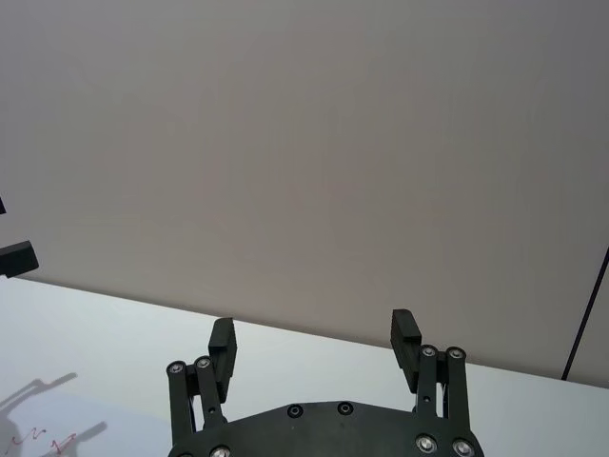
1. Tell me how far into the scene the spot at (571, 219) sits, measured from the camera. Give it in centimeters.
Somewhere near 33.0 centimeters.
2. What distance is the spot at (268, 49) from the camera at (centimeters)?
The camera is 33.6 centimeters from the spot at (268, 49).
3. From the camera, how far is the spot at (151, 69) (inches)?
It's roughly 14.7 inches from the lens.
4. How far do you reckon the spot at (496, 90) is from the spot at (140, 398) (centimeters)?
That's roughly 42.4 centimeters.
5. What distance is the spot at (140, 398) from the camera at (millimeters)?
Around 361 millimeters.
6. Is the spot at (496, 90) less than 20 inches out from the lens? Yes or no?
yes
